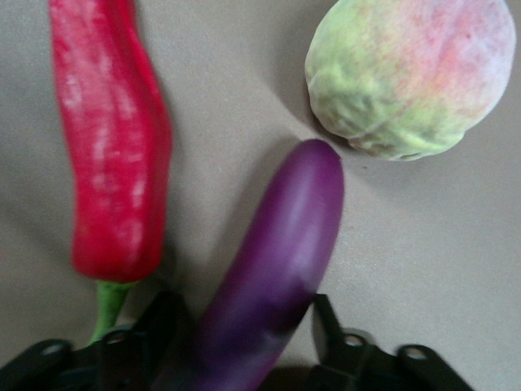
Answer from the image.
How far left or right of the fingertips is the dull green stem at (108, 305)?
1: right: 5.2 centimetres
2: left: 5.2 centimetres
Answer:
2
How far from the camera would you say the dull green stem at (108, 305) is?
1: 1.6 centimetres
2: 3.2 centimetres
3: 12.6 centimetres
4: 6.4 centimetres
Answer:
3
